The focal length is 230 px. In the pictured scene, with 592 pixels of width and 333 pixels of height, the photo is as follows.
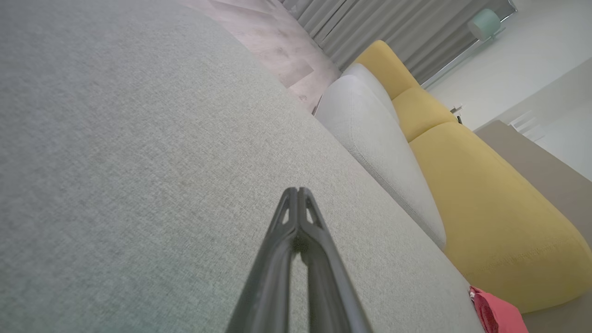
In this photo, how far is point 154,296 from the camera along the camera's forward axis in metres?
0.11

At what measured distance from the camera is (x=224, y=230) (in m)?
0.15

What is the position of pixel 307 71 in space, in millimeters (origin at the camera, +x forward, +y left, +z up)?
(2010, -102, 933)

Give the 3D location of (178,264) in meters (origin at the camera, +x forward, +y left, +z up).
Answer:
(0.127, 0.067, -0.051)

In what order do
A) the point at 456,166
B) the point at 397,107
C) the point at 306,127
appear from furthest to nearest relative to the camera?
the point at 397,107 > the point at 456,166 > the point at 306,127

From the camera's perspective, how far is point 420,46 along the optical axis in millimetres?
2997

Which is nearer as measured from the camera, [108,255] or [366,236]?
[108,255]

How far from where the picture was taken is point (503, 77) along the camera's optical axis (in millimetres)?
1839

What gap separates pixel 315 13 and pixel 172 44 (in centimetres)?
358.1

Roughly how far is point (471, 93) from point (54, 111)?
2714 millimetres

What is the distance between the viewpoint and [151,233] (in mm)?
126

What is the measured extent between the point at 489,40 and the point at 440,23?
61.9 cm

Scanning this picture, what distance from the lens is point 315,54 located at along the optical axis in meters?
2.73

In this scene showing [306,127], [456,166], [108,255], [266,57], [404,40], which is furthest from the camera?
[404,40]

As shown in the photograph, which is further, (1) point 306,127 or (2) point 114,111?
(1) point 306,127

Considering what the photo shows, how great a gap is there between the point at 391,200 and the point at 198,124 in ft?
1.28

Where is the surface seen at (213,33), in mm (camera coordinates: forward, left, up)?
(323, 120, 207)

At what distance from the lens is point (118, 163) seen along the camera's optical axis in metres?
0.13

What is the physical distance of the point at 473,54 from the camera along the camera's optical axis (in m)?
2.62

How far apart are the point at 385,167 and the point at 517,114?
62.71 inches

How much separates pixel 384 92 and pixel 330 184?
2.18 metres

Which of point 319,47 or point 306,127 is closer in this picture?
point 306,127

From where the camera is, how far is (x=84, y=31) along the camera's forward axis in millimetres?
169
